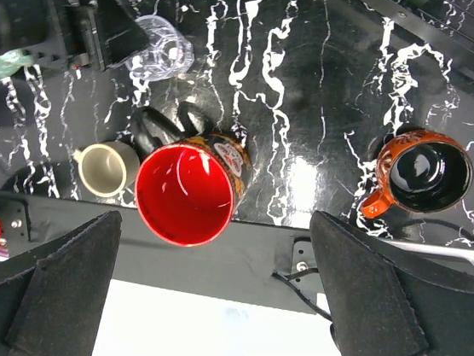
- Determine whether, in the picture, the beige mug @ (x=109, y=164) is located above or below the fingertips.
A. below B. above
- B
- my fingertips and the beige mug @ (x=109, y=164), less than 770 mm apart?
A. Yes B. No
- A
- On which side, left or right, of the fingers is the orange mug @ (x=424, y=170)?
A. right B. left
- A
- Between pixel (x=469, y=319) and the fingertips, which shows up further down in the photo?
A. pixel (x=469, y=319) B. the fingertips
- A
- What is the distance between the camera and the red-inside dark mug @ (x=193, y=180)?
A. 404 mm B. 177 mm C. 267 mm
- A
